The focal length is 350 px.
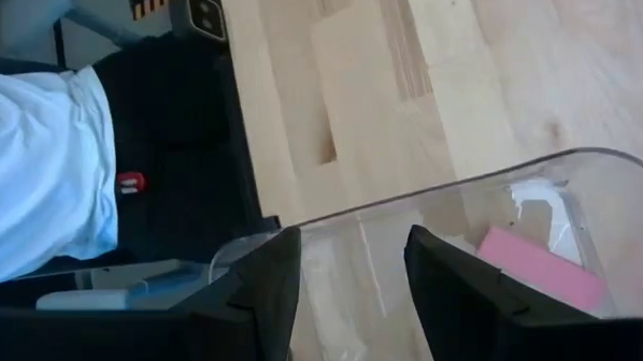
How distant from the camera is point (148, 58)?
2.205ft

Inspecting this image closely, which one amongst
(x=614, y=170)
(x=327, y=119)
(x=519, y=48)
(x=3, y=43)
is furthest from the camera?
(x=3, y=43)

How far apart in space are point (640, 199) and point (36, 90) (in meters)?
0.856

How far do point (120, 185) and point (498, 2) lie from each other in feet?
2.092

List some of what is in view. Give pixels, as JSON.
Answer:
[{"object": "clear tray", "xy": [538, 177]}]

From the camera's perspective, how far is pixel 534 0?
0.827 feet

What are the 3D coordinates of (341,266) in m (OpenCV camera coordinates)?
(0.018, 0.079, 0.316)

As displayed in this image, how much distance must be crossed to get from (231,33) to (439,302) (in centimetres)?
36.4

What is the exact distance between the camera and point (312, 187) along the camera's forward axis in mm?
329

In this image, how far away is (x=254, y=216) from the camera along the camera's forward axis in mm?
356

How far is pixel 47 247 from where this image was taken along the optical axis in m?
0.653

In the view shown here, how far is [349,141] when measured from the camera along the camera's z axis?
31.3 centimetres

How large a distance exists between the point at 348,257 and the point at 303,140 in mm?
117

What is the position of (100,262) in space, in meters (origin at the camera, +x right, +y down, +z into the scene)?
(-0.493, 0.184, 0.774)

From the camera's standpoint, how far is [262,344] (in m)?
0.063

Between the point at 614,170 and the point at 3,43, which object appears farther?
the point at 3,43

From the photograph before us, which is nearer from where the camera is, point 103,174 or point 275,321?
point 275,321

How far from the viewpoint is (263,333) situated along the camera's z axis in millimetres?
63
